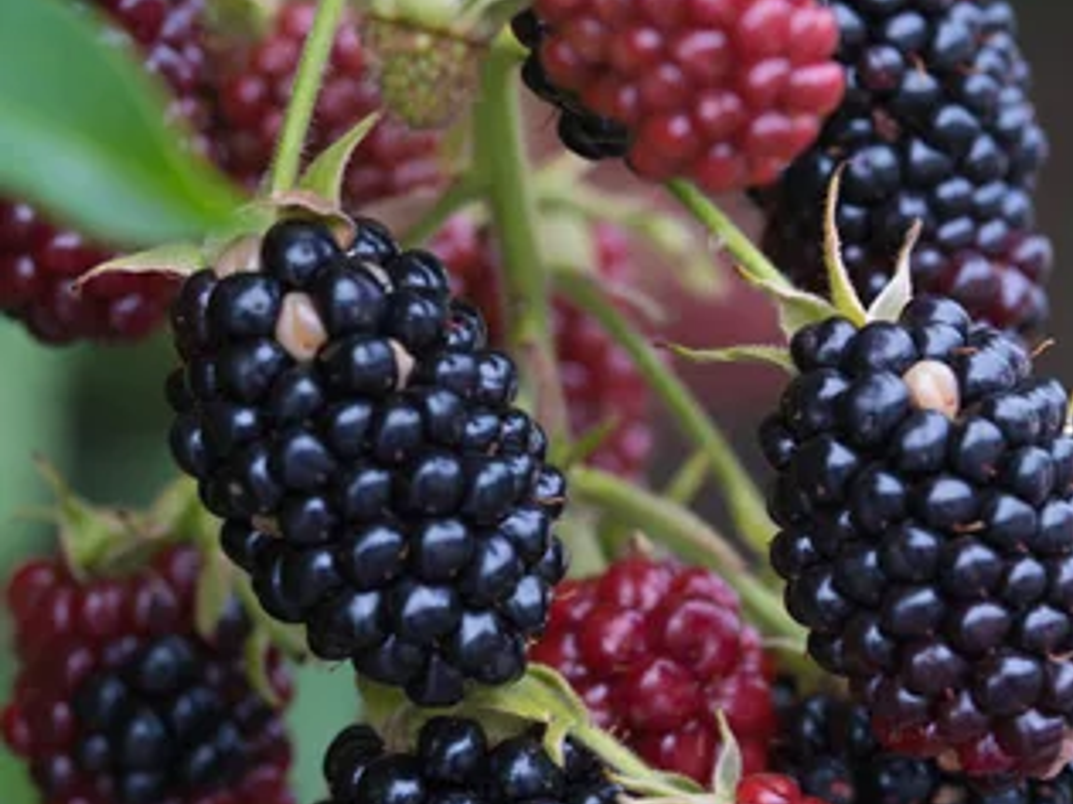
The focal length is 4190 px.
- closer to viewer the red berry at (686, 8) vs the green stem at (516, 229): the red berry
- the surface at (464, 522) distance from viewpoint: 22cm
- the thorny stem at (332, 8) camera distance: 23cm
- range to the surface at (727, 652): 24cm
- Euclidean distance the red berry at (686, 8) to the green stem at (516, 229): 4cm
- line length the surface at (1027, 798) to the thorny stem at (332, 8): 6cm
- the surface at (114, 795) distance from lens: 26cm
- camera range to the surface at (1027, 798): 25cm
